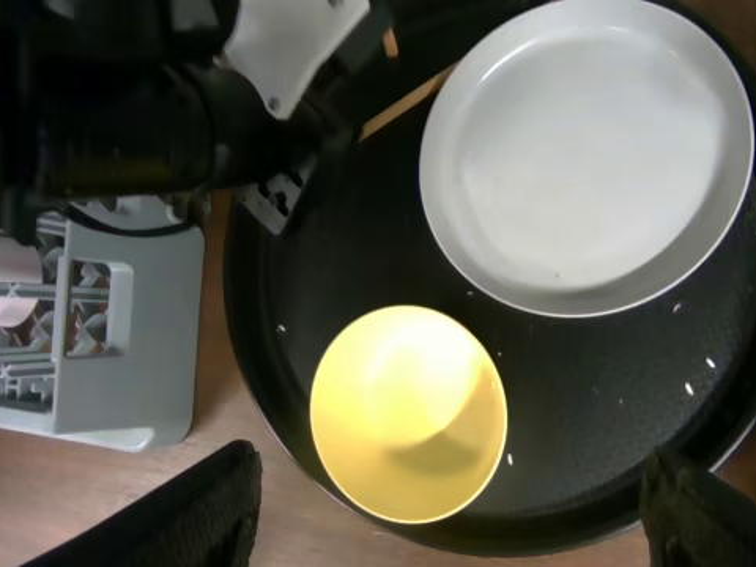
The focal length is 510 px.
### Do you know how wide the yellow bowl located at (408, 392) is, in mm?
120 mm.

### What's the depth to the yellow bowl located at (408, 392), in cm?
32.5 cm.

